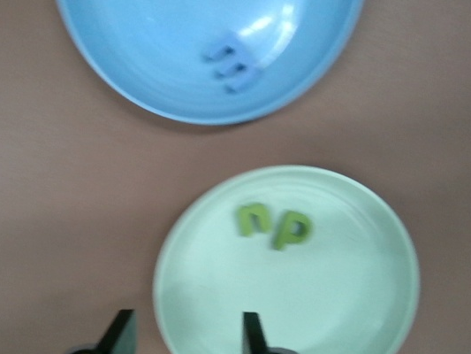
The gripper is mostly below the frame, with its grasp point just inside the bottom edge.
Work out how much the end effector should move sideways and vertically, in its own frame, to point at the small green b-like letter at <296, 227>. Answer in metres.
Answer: 0.079 metres right; 0.039 metres up
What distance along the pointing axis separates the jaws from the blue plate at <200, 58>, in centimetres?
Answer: 9.7 centimetres
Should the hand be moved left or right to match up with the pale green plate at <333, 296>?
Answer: Right
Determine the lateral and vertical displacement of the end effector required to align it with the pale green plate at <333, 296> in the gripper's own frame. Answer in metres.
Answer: 0.113 metres right; 0.021 metres down
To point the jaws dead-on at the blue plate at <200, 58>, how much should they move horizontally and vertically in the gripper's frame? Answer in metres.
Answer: 0.003 metres right; 0.163 metres up
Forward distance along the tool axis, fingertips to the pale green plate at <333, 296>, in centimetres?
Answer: 11.9 centimetres
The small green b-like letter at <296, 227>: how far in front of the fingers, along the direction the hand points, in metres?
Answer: 0.111 metres
